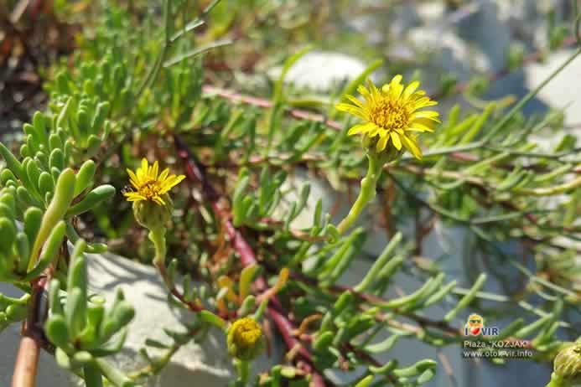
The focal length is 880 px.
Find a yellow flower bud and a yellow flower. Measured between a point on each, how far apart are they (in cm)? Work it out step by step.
Yellow flower bud: at (245, 339), depth: about 22.2 cm
Yellow flower: at (391, 115), depth: about 22.1 cm
Offset in the image plane: about 6.7 cm
Depth offset = 22.2 - 22.1 = 0.1 cm
Straight-line distance = sqrt(offset in the image plane^2 + depth offset^2) = sqrt(6.7^2 + 0.1^2) = 6.7 cm
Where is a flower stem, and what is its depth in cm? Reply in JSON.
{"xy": [363, 193], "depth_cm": 22.3}
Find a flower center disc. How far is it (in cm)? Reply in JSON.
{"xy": [389, 115], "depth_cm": 22.1}
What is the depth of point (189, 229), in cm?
30.7
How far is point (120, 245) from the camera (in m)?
0.304
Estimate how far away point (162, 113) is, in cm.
30.5
